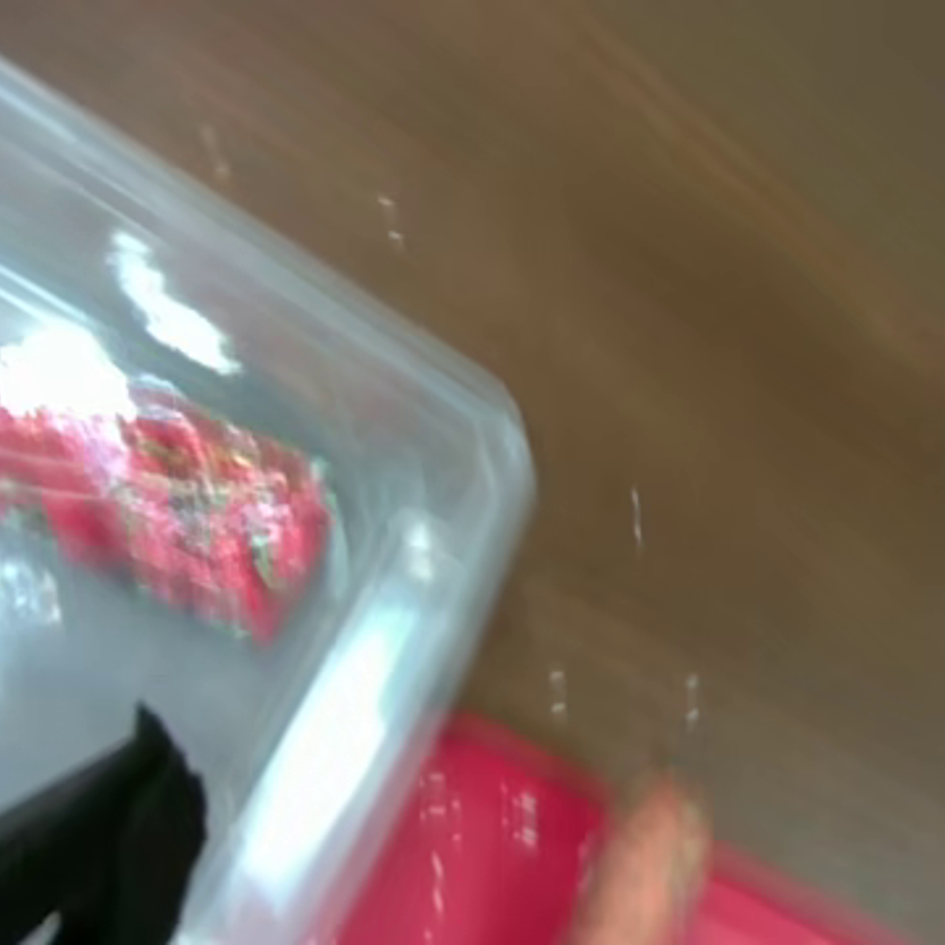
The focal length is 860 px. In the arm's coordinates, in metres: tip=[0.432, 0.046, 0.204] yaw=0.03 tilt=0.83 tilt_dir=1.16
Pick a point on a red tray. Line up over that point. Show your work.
Red tray: at (473, 880)
Spot straight below the gripper: (363, 740)
Error right in the image ~ 0.062 m
Error up in the image ~ -0.050 m
Image right, in the arm's axes = (cos(yaw), sin(yaw)) = (cos(0.03), sin(0.03)) = (1.000, 0.030)
Image up, in the arm's axes = (-sin(yaw), cos(yaw)) = (-0.030, 1.000)
Move = error right * image right + error up * image up = 0.062 * (1.000, 0.030) + (-0.050) * (-0.030, 1.000) = (0.064, -0.048) m
Target = tip + move = (0.432, 0.046) + (0.064, -0.048) = (0.496, -0.002) m
Length of the move = sqrt(0.064**2 + (-0.048)**2) = 0.080 m
Lined up to begin with (within 0.02 m)? 0.080 >= 0.02, so no
